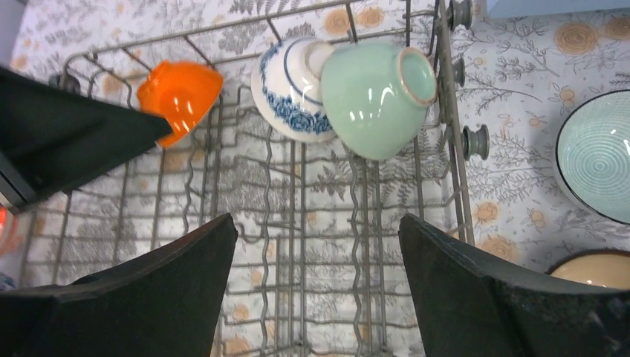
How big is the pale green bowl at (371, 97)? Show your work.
True size: about 10.6 cm
Edges: (367, 41), (394, 155)
Size in pixels = sqrt((394 - 367)^2 + (155 - 41)^2) = 117 px
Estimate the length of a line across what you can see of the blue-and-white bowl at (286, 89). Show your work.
True size: about 9.8 cm
Edges: (292, 38), (293, 139)
Size in pixels = sqrt((293 - 292)^2 + (139 - 38)^2) = 101 px
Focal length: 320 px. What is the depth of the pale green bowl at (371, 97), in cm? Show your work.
Distance from the camera = focal length * true size / size in pixels = 320 * 10.6 / 117 = 29.0 cm
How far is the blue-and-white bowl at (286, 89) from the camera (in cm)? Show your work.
Distance from the camera = focal length * true size / size in pixels = 320 * 9.8 / 101 = 31.0 cm
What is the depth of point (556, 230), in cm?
30.2
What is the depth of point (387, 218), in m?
0.344
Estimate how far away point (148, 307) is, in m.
0.076
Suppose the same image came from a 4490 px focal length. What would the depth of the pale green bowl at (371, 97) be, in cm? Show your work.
Distance from the camera = focal length * true size / size in pixels = 4490 * 10.6 / 117 = 406.8 cm
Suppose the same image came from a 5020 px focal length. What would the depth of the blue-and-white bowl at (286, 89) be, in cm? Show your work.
Distance from the camera = focal length * true size / size in pixels = 5020 * 9.8 / 101 = 487.1 cm
